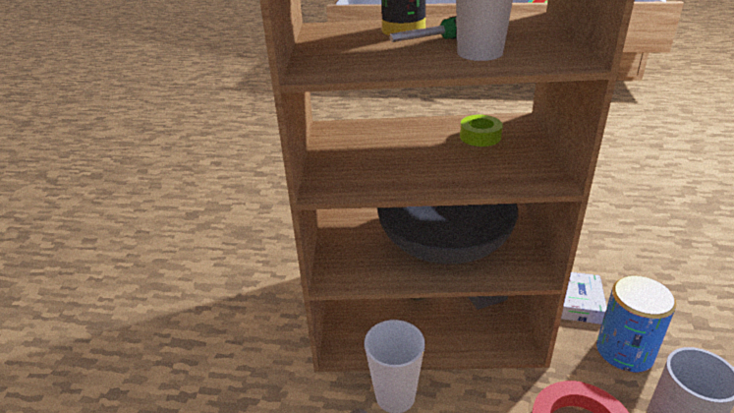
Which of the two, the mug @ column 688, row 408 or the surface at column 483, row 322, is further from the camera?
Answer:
surface at column 483, row 322
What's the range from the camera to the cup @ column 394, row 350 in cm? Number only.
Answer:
68.8
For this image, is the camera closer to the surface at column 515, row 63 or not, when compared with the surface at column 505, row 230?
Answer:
Yes.
